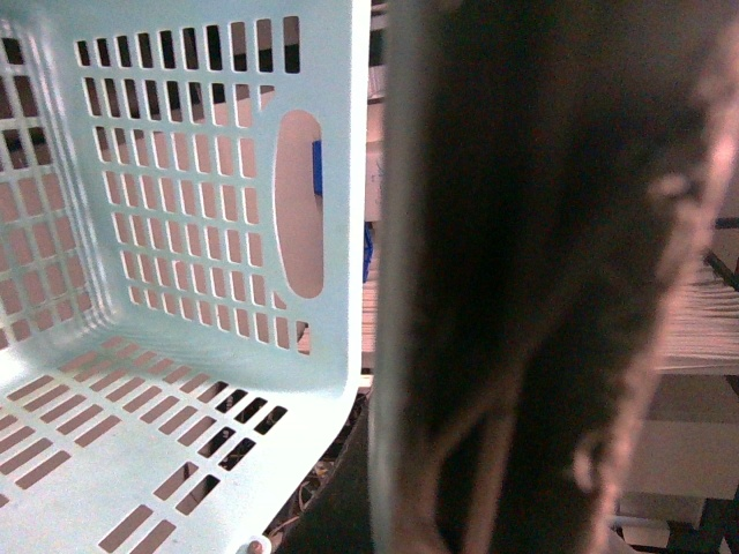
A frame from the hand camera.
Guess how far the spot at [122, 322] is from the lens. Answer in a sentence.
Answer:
From where the picture was taken, the spot at [122, 322] is about 33.3 centimeters away.
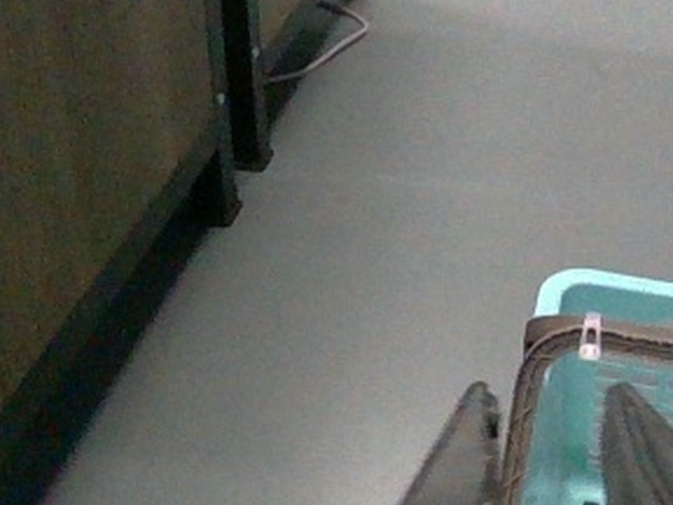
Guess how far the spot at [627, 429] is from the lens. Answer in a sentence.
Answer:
From where the picture was taken, the spot at [627, 429] is about 8.8 centimeters away.
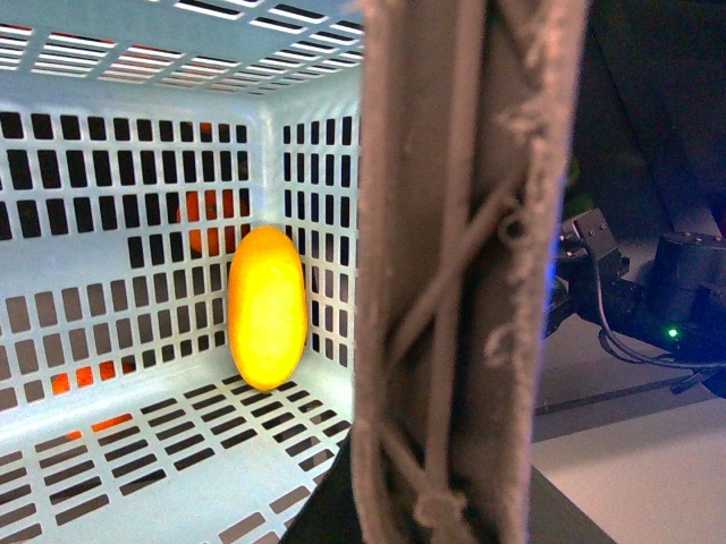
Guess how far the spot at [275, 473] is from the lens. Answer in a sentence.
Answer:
From where the picture was taken, the spot at [275, 473] is about 25.9 centimeters away.
